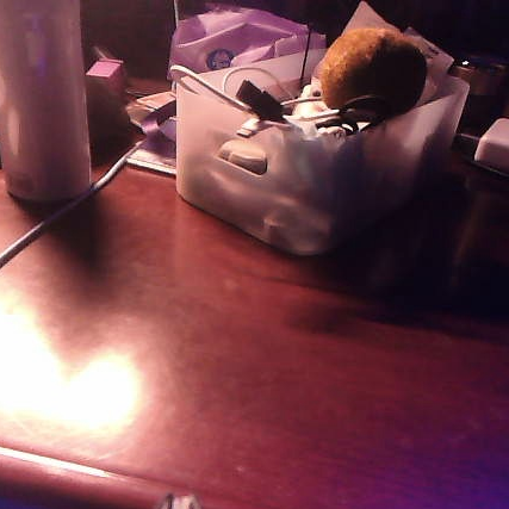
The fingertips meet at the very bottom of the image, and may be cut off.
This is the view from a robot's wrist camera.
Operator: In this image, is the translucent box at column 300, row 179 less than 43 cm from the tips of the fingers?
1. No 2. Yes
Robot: 2
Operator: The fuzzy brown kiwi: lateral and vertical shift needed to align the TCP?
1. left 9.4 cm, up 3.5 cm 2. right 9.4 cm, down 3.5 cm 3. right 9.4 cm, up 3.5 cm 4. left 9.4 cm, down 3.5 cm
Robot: 3
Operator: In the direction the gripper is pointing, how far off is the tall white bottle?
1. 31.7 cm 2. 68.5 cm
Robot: 1
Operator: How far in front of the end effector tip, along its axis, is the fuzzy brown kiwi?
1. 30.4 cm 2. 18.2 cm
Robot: 1
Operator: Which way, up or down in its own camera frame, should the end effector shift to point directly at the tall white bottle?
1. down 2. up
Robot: 2
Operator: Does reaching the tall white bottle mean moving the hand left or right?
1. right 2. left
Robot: 2
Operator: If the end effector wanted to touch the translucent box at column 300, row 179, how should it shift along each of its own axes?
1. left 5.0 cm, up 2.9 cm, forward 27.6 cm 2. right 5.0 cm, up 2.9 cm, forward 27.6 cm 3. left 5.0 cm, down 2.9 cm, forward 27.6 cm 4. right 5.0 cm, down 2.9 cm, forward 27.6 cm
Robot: 4
